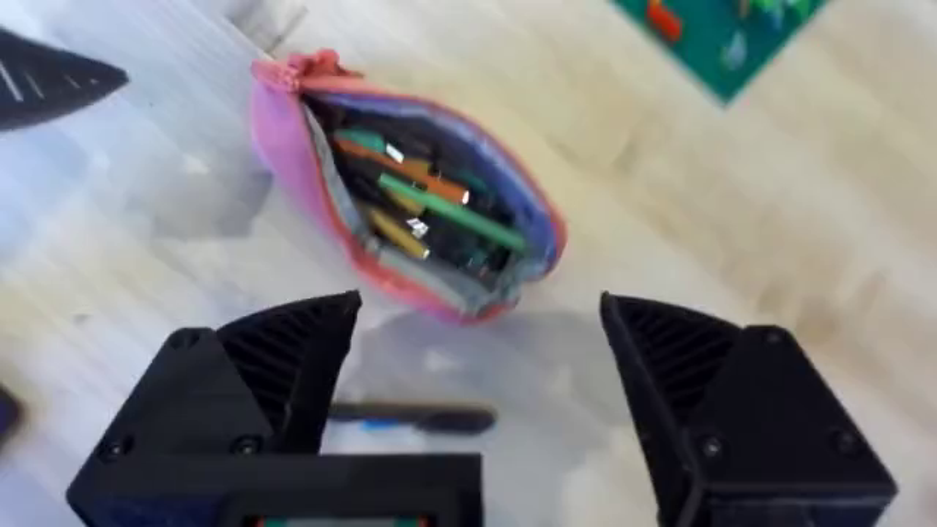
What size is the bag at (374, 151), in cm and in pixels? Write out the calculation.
Real size ~ 19.6 cm
Edges: (285, 62), (519, 296)
Size in pixels = sqrt((519 - 285)**2 + (296 - 62)**2) = 331 px
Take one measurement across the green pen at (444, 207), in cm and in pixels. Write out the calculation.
Real size ~ 10.4 cm
Edges: (381, 177), (525, 246)
Size in pixels = sqrt((525 - 381)**2 + (246 - 177)**2) = 160 px
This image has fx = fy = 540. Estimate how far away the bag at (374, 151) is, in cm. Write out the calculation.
Depth = focal length * real size / size in pixels = 540 * 19.6 / 331 = 32.0 cm
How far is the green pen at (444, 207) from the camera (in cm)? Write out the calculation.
Depth = focal length * real size / size in pixels = 540 * 10.4 / 160 = 35.1 cm
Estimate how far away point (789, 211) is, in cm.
40.5
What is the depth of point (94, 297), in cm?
36.7
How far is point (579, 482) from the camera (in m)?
0.374
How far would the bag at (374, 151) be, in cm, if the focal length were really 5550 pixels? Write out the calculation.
Depth = focal length * real size / size in pixels = 5550 * 19.6 / 331 = 328.6 cm
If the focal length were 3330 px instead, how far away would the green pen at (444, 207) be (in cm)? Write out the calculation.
Depth = focal length * real size / size in pixels = 3330 * 10.4 / 160 = 216.4 cm
